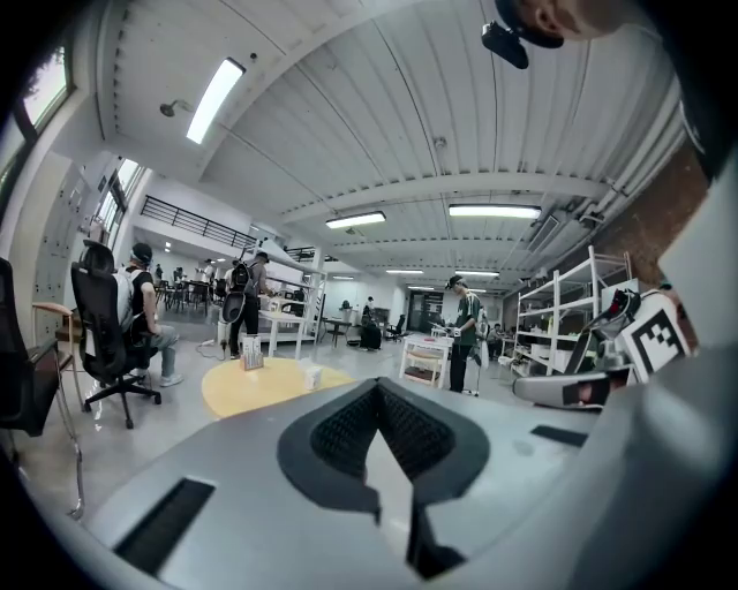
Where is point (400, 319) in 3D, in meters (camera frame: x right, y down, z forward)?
(0.864, 0.742, 5.023)

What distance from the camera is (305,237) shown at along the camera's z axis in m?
4.196

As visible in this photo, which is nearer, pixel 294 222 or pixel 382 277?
pixel 294 222

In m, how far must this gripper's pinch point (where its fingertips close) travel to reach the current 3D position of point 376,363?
3.608

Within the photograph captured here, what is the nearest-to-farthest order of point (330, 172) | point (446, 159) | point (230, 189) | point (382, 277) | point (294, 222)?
1. point (446, 159)
2. point (330, 172)
3. point (230, 189)
4. point (294, 222)
5. point (382, 277)

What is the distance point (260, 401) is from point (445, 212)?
128.58 inches

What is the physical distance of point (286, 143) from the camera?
1.633 m

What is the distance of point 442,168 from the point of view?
180.6cm

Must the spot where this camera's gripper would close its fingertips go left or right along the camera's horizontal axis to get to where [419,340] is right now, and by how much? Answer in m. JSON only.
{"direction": "right", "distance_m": 0.594}

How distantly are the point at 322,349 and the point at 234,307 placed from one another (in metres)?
2.191

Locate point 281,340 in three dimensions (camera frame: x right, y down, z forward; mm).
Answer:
(-1823, 941, 3265)

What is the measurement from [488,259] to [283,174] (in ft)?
16.798

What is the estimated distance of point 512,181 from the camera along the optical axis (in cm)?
150.4

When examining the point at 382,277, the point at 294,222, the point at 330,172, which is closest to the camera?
the point at 330,172

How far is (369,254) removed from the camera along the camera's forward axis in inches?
199.72

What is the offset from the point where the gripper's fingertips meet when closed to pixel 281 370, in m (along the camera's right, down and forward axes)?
(-0.406, 0.286, 0.581)

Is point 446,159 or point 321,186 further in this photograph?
point 321,186

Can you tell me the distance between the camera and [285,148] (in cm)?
170.8

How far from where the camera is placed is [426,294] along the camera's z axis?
5450 millimetres

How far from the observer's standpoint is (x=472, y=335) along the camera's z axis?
1.859m

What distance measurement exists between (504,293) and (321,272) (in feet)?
19.090

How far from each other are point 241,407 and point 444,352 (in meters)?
2.009

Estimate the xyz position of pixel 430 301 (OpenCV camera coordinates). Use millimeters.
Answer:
(1890, 216, 5361)

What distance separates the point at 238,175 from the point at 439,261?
5.284 m

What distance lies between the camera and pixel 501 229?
2766mm

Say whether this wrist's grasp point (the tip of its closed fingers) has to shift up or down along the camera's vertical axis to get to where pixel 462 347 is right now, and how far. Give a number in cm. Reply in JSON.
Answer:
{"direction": "down", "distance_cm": 57.5}

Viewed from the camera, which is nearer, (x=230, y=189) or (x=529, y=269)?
(x=230, y=189)
